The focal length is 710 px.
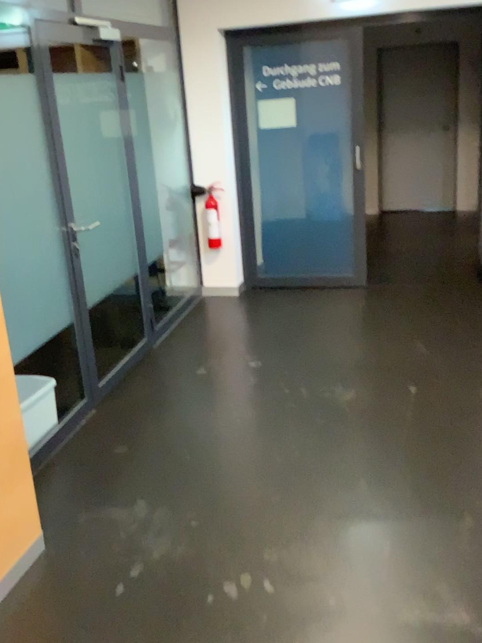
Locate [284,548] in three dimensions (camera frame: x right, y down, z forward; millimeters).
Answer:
(162, 832, 2654)

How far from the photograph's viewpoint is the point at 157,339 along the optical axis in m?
5.00

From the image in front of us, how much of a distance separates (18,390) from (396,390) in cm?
196

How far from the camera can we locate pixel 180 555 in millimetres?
2666

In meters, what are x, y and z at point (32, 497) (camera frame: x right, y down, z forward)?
(-0.82, 0.69, 2.85)

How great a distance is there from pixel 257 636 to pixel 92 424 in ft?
6.00

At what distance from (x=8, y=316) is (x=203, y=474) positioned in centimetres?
234

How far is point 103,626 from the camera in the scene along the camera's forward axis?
2343 mm

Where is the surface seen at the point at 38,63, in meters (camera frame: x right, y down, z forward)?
(-0.98, -1.25, 3.40)

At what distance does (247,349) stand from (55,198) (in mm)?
1678

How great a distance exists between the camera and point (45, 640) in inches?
90.5

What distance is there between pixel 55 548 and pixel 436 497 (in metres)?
1.51

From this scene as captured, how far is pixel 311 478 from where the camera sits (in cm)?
311

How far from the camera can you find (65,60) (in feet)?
11.8

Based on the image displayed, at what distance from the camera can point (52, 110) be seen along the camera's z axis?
3.44 m

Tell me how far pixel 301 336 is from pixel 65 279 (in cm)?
177

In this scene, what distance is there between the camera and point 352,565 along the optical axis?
100 inches

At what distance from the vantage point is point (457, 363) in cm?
418
